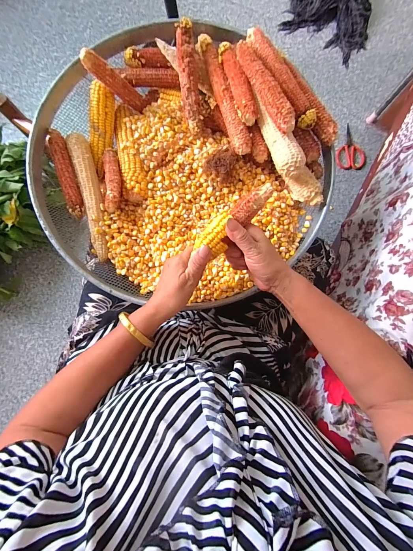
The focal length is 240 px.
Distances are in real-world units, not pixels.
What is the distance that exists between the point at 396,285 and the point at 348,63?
991mm

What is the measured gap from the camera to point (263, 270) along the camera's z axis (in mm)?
315

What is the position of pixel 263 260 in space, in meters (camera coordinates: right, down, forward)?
(0.074, -0.020, 0.312)

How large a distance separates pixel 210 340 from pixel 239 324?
7.8 centimetres

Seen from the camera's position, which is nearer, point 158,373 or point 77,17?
point 158,373

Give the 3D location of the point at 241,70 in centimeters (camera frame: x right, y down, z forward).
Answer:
(5.7, -33.2, 39.0)

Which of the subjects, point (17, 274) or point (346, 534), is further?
point (17, 274)

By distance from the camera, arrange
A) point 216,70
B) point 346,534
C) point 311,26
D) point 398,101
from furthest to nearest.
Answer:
point 311,26
point 398,101
point 216,70
point 346,534

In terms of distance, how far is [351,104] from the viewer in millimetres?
880

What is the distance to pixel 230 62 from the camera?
40.1cm

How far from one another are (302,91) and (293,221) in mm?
202

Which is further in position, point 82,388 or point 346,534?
point 82,388

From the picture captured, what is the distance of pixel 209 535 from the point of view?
156 millimetres

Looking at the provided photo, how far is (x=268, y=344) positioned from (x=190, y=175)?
33.4 centimetres

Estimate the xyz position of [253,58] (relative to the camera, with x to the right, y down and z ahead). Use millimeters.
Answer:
(73, -335, 371)

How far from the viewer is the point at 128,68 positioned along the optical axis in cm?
43.2

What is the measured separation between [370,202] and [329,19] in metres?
0.859

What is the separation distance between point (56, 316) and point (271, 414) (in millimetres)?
805

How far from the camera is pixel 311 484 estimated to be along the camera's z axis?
0.638 feet

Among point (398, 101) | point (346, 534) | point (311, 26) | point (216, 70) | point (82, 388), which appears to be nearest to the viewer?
point (346, 534)

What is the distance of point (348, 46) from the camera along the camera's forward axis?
893 mm

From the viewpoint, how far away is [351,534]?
16.7 centimetres

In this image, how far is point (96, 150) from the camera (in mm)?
450
